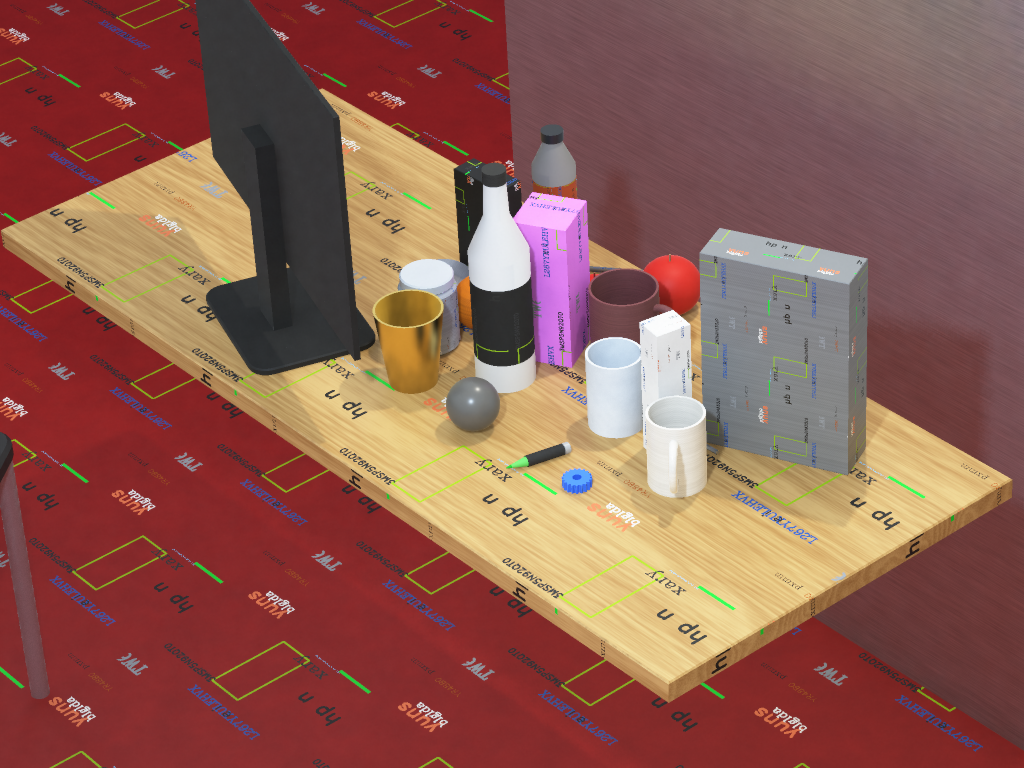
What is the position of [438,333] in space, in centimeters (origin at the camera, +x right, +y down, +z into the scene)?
(-9.1, -6.2, 419.5)

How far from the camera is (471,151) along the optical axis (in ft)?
20.65

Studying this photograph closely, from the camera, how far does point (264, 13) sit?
6788 millimetres

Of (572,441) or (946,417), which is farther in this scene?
(946,417)

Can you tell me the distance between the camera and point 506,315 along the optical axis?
415.7 cm

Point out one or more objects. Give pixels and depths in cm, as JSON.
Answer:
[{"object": "mug", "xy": [614, 387], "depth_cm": 408.7}, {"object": "ball", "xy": [473, 404], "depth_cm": 411.2}]

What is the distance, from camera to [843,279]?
389.8 centimetres

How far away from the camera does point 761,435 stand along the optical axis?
13.344 ft

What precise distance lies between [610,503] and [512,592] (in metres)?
0.18

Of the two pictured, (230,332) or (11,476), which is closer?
(230,332)

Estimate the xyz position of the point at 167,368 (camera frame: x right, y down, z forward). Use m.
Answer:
(-0.583, -0.026, 5.741)

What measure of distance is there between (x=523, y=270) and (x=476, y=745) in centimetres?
100.1

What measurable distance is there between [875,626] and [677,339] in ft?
3.66

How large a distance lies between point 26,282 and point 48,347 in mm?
222

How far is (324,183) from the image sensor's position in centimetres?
403.1

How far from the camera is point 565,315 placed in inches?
166.07

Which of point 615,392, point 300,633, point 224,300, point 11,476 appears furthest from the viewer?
point 300,633

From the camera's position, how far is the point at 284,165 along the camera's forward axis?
13.740 feet
